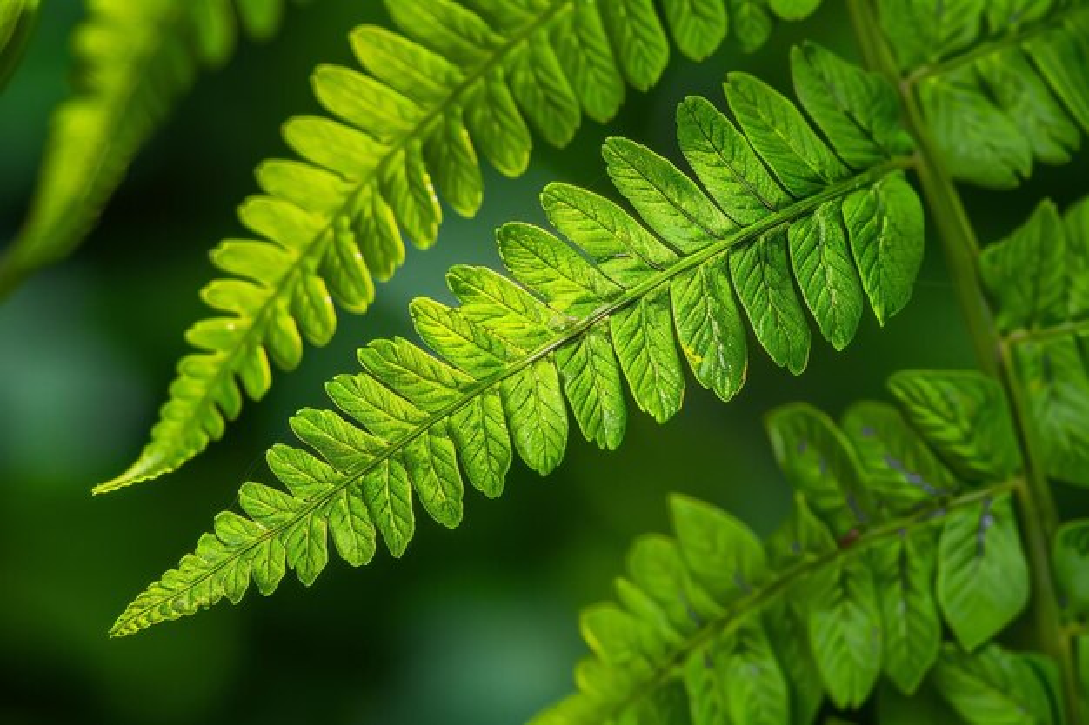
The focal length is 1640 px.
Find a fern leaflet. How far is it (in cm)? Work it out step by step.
Pixel: (587, 325)
Edges: (113, 631), (900, 138)
Size in the image = √((900 - 113)² + (631 - 138)²) = 929 px
Real size ≈ 10.7 cm
Depth = focal length · real size / size in the image = 1640 · 10.7 / 929 = 18.9 cm
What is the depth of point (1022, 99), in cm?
20.3
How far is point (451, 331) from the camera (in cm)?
18.6
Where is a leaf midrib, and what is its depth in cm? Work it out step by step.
Pixel: (554, 346)
Edges: (143, 611), (908, 159)
Size in the image = √((908 - 143)² + (611 - 159)²) = 889 px
Real size ≈ 10.4 cm
Depth = focal length · real size / size in the image = 1640 · 10.4 / 889 = 19.2 cm
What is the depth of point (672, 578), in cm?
21.5
